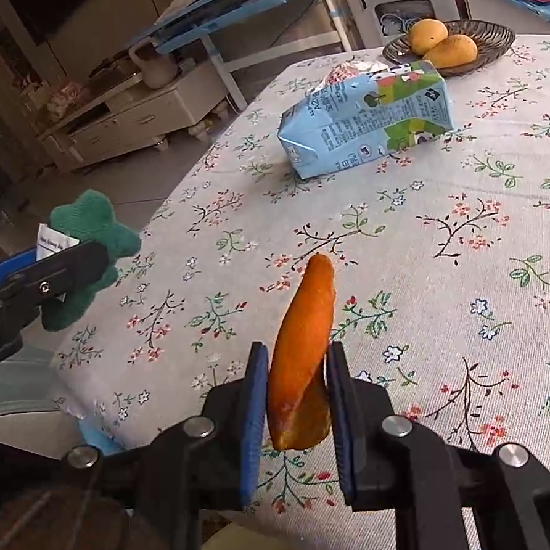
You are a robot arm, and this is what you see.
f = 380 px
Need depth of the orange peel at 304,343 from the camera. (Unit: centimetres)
11.6 cm from the camera.
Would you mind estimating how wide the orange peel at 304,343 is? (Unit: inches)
About 0.6 in, judging by the image.
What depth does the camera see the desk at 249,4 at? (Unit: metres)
The camera is 0.931 m from the desk at 249,4.
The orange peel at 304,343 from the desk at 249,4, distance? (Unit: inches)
Best guess: 45.2 in.
